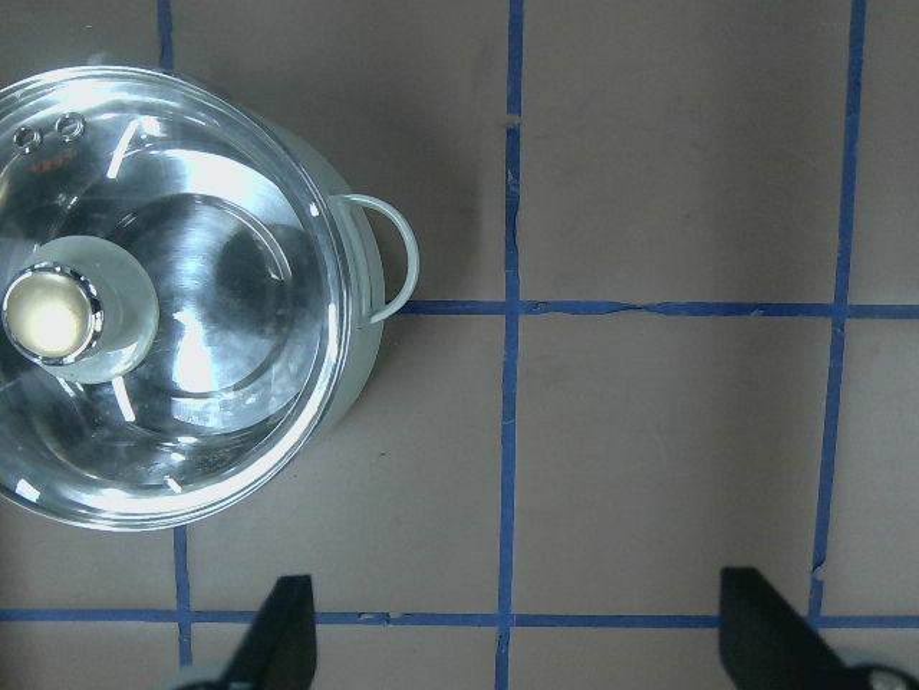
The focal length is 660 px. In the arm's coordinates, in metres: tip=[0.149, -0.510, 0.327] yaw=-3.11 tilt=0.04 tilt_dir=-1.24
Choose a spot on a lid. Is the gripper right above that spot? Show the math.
Lid: at (217, 286)
Where the gripper would land: (486, 399)
Gap right in the picture: about -0.172 m
Gap up in the picture: about 0.082 m
Picture right, in the arm's axes = (cos(yaw), sin(yaw)) = (cos(-3.11), sin(-3.11)) = (-1.000, -0.032)
Picture up, in the arm's axes = (-sin(yaw), cos(yaw)) = (0.032, -1.000)
Move = gap right * picture right + gap up * picture up = -0.172 * (-1.000, -0.032) + 0.082 * (0.032, -1.000) = (0.175, -0.076) m
Target = tip + move = (0.149, -0.510) + (0.175, -0.076) = (0.324, -0.586) m
Length of the move = sqrt(0.175^2 + (-0.076)^2) = 0.191 m
Lined up (within 0.02 m)? 0.191 >= 0.02, so no
